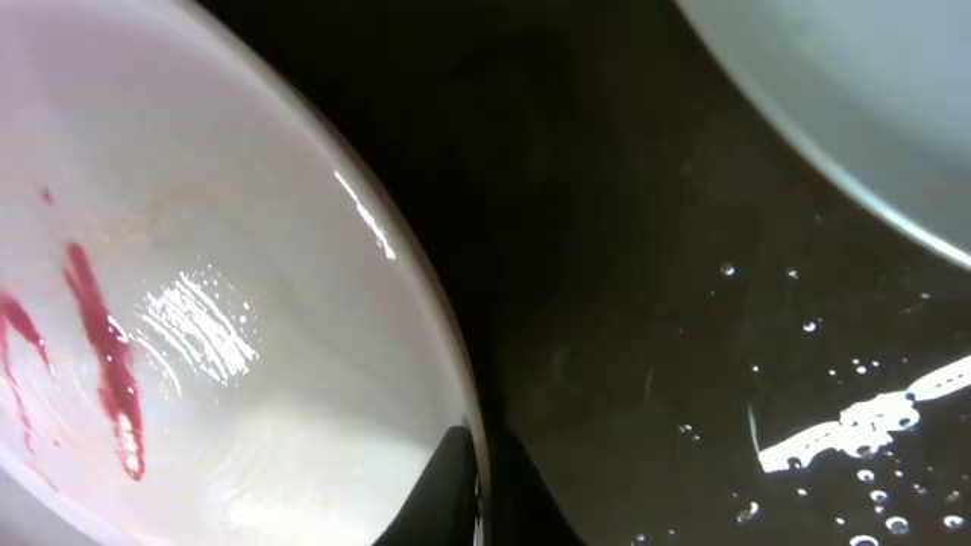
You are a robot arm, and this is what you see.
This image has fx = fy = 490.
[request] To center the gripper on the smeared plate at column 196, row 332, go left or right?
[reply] left
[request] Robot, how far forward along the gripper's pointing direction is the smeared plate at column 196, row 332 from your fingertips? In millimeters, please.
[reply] 18 millimeters
